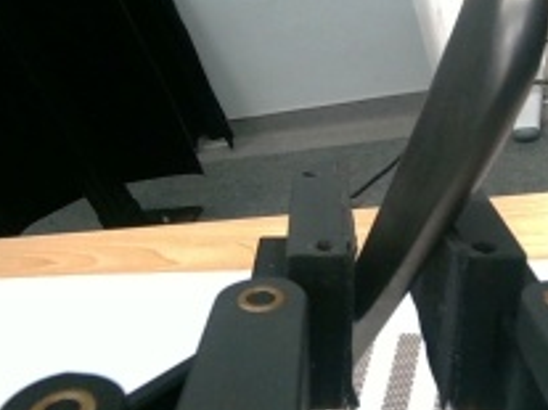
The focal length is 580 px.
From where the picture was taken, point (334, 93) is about 1.87 m away.
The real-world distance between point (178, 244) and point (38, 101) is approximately 1.17 m.
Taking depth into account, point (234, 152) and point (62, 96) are 0.68 m apart.
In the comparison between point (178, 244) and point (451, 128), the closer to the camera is point (451, 128).
